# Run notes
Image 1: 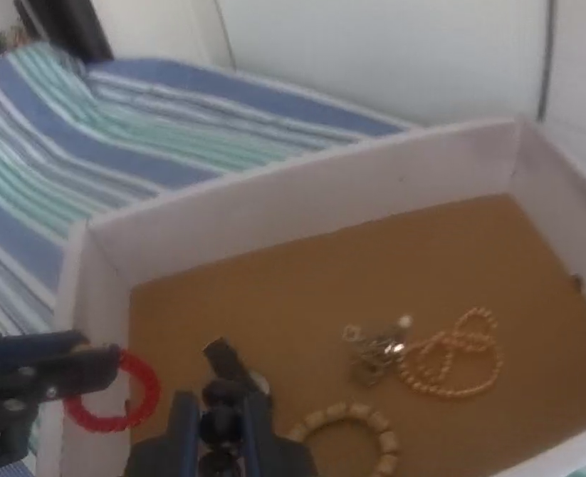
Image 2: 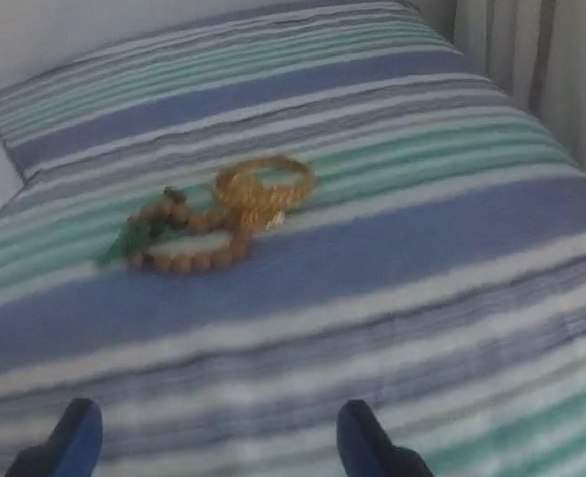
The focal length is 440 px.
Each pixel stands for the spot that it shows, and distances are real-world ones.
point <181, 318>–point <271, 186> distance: 9.9 centimetres
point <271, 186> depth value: 27.1 centimetres
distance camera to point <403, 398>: 18.4 centimetres
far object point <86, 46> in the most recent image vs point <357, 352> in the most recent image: point <86, 46> in the most recent image
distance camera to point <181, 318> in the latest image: 21.9 centimetres
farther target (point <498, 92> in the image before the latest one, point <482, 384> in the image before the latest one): point <498, 92> in the image before the latest one
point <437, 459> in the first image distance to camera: 28.5 centimetres
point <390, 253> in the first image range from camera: 43.8 centimetres
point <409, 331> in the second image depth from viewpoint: 20.6 centimetres
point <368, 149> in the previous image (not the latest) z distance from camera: 39.6 centimetres
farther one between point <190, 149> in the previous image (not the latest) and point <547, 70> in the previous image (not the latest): point <190, 149> in the previous image (not the latest)
